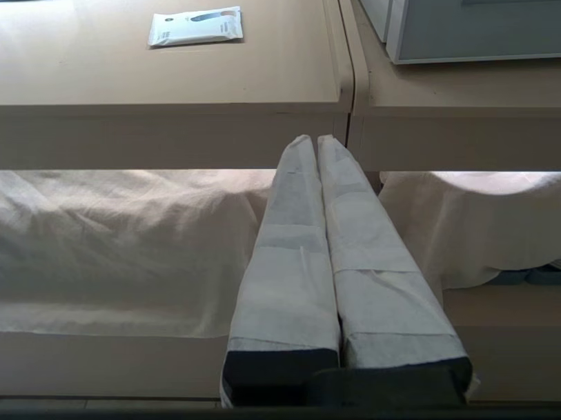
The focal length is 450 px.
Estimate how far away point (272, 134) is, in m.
0.513
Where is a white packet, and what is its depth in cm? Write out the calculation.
Location: (210, 25)
Opposite edges: (150, 31), (240, 22)
Size in the image = sqrt((240 - 150)^2 + (31 - 22)^2) = 90 px
Actual size: about 12.3 cm
Depth = focal length * actual size / size in the image = 450 * 12.3 / 90 = 61.5 cm
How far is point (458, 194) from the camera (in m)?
0.751
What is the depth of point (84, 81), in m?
0.527
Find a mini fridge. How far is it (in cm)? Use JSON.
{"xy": [450, 3], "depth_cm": 47.5}
